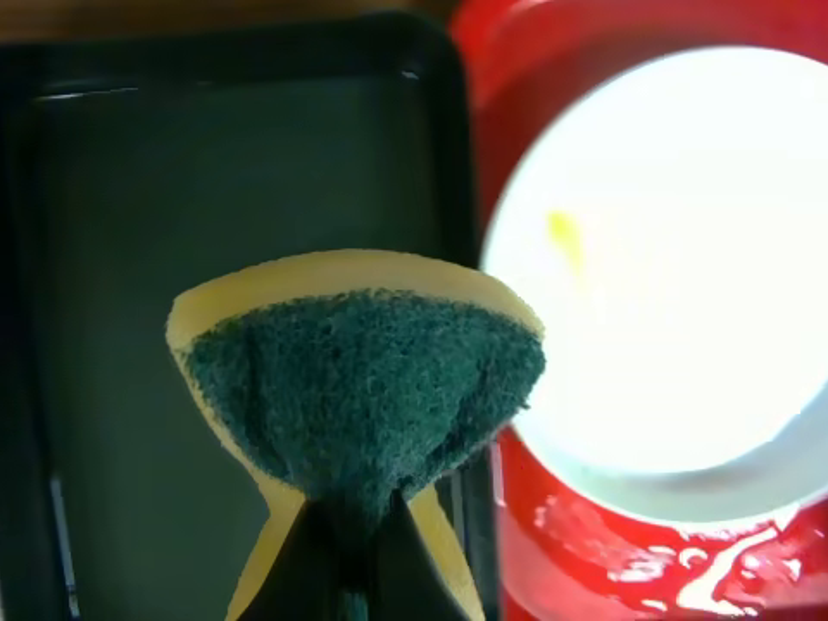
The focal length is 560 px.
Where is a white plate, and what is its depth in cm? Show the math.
Location: (697, 242)
Edges: (696, 50), (696, 521)
Span in the image = 521 - 50 = 471 px
Real span ~ 18.8 cm
Distance = focal length * real span / span in the image = 560 * 18.8 / 471 = 22.4 cm
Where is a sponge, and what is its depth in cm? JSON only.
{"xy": [361, 352], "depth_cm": 7.9}
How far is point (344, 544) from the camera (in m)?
0.071
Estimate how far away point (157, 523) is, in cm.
24.3
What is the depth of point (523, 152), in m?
0.229
